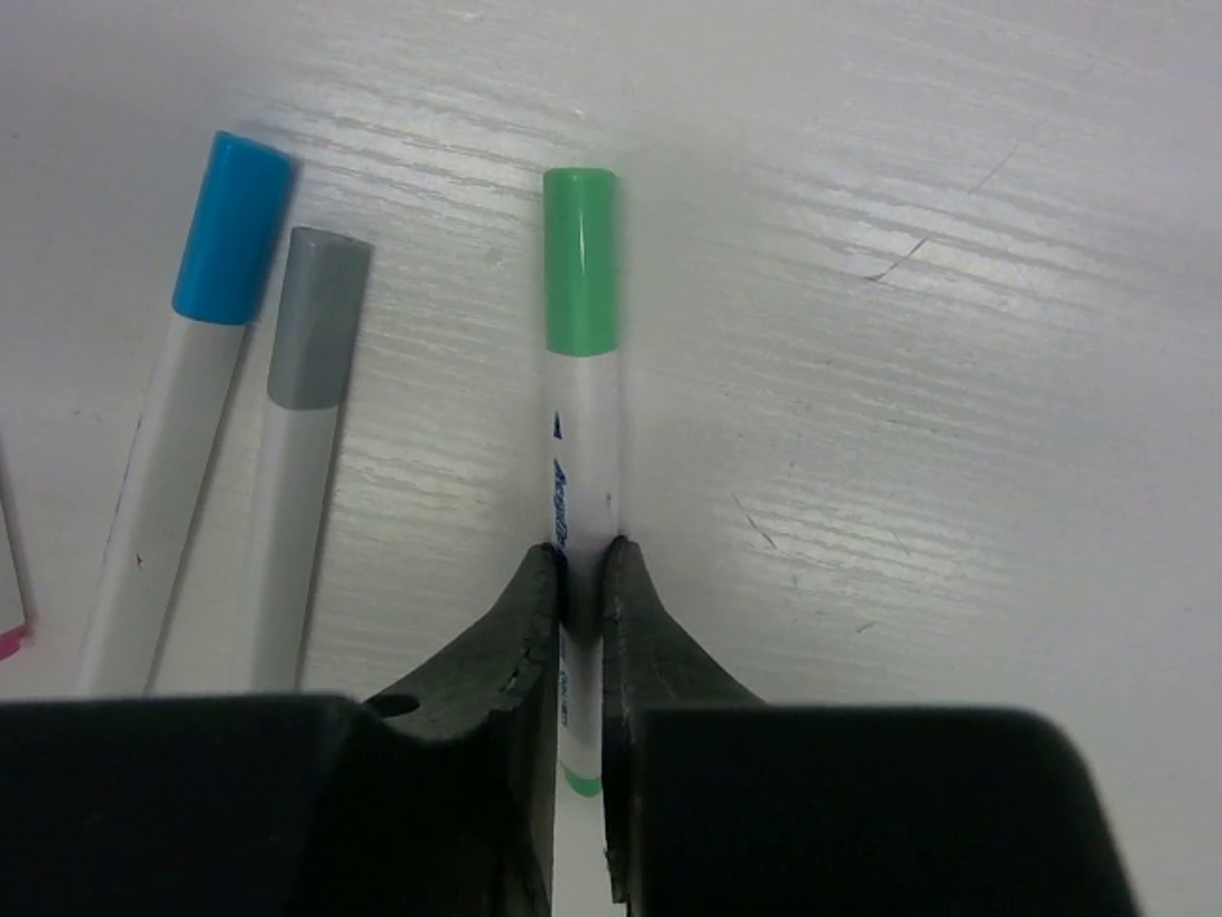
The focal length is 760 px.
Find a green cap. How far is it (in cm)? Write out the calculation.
Position in the image: (579, 195)
Endpoints: (579, 168), (582, 355)
Size in pixels = sqrt((582 - 579)^2 + (355 - 168)^2) = 187 px
Real size: about 3.0 cm
Depth = focal length * real size / size in pixels = 760 * 3.0 / 187 = 12.2 cm
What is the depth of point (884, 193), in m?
0.13
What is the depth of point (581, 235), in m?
0.12
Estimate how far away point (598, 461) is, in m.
0.13
